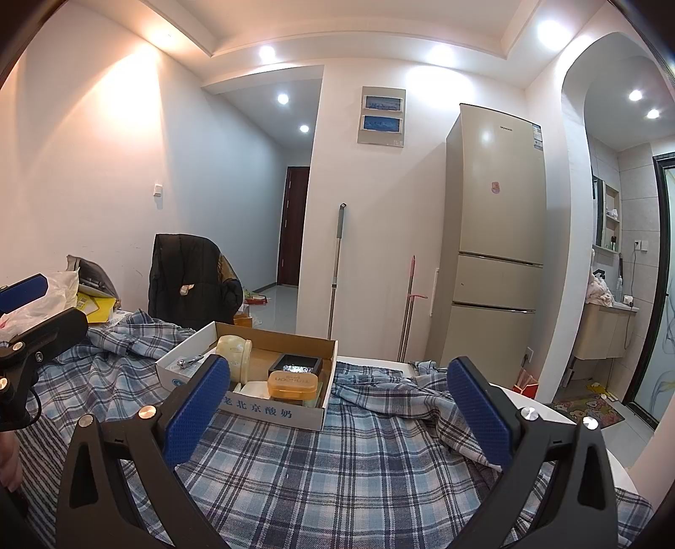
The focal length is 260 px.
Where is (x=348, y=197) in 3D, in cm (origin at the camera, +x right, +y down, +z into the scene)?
(8.1, -57.0, 168.9)

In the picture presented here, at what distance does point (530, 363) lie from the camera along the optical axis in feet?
4.343

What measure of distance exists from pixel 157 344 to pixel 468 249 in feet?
4.138

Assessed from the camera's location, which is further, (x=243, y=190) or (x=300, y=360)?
(x=243, y=190)

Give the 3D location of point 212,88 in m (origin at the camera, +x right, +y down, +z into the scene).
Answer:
(-1.227, -1.926, 1.822)

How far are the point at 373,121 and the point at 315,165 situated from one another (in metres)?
0.532

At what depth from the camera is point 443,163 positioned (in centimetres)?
153.5

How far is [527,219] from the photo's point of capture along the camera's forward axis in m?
1.041

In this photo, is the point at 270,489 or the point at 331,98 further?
the point at 331,98

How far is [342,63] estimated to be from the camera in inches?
60.33

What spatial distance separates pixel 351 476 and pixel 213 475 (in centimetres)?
13.6

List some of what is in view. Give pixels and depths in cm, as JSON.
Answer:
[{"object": "orange soap case", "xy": [292, 385], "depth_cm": 28.7}, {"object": "black square dish", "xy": [298, 365], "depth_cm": 40.0}, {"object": "metal nail clipper", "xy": [192, 360], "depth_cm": 31.9}, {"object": "shallow cardboard box", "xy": [270, 411], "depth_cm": 27.0}, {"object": "blue plaid cloth", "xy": [338, 464], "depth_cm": 22.2}, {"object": "pale yellow round container", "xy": [234, 356], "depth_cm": 31.1}]

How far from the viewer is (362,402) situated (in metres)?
0.338

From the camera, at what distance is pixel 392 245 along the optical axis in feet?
5.485

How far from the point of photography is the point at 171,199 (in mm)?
1865

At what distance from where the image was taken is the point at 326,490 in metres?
0.184

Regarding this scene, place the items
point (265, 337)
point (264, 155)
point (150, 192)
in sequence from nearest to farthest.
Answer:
point (265, 337), point (150, 192), point (264, 155)

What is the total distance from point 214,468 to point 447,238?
1538 millimetres
